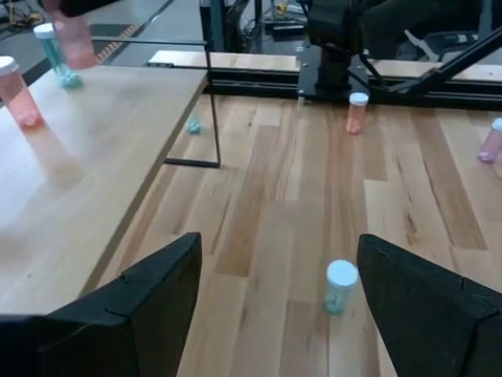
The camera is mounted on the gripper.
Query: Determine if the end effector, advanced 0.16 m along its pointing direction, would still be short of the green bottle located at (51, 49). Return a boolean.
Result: true
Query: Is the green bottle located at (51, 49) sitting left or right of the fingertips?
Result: left
